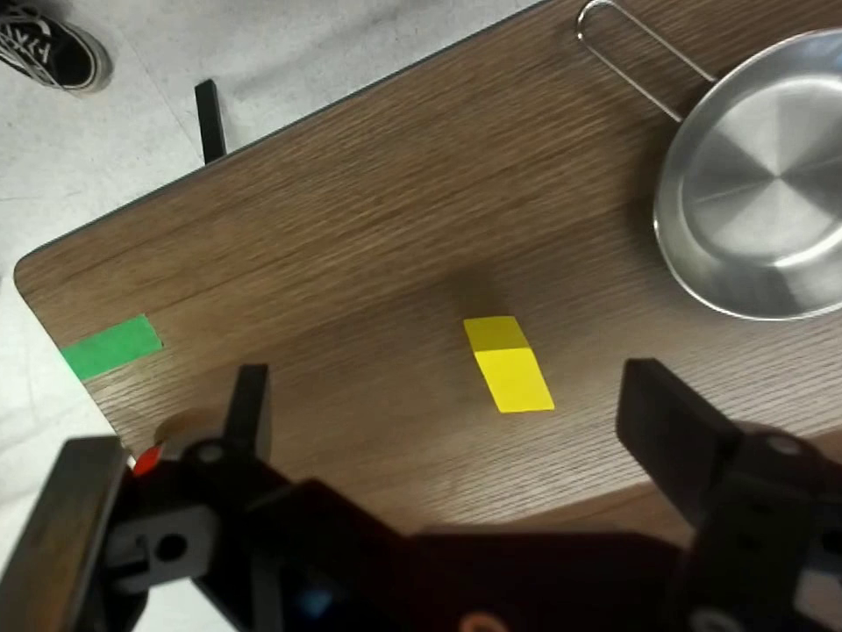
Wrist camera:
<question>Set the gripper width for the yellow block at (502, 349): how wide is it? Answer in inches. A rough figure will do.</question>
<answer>1 inch.</answer>
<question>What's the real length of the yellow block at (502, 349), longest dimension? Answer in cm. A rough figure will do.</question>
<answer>5 centimeters.</answer>
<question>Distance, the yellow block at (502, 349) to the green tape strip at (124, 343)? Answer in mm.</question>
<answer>214 millimeters.</answer>
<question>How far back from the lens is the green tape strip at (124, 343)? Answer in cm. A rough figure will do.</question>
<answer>38 centimeters.</answer>
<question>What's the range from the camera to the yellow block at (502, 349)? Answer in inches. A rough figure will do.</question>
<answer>13 inches.</answer>
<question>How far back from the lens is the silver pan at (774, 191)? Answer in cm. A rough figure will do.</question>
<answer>32 centimeters.</answer>
